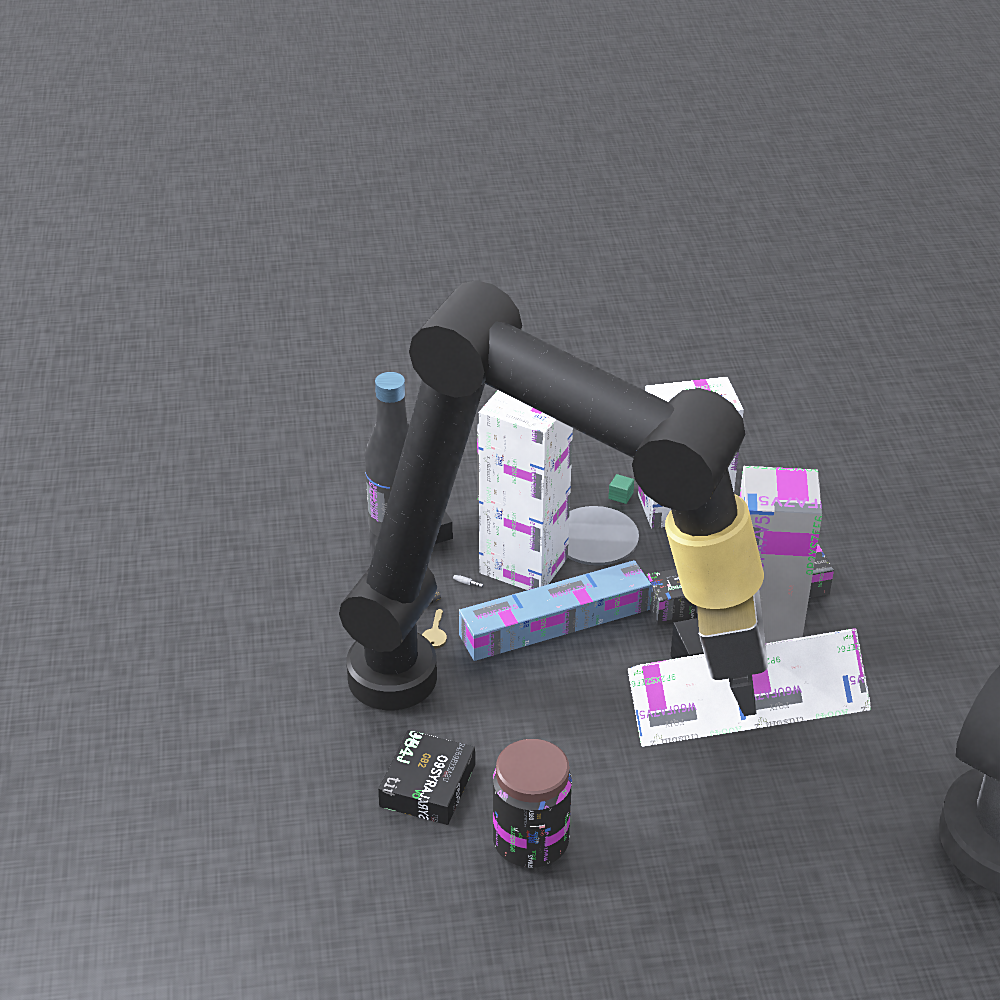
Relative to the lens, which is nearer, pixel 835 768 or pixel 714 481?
pixel 714 481

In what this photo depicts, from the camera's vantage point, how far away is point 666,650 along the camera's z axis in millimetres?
1807

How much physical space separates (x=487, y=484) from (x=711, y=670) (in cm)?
42.5

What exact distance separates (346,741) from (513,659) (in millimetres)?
200

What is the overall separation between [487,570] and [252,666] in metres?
0.277

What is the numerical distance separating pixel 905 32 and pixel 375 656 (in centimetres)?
173.3

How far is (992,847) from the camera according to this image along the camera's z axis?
5.144 feet

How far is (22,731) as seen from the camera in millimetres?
1717

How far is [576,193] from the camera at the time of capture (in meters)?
2.520

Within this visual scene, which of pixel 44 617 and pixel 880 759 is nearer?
pixel 880 759

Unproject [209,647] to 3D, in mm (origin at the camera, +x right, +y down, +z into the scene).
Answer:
(-301, 153, 1808)

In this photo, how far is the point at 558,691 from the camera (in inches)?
69.35

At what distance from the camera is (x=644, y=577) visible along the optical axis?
1.837 m

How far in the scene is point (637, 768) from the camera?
168.4cm

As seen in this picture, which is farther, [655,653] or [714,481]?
[655,653]

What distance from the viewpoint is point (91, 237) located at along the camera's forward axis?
2.423m

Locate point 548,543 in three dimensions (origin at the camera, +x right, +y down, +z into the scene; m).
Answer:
(0.051, 0.046, 1.841)

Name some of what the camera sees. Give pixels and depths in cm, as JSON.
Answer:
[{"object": "box", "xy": [554, 610], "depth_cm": 179.8}]
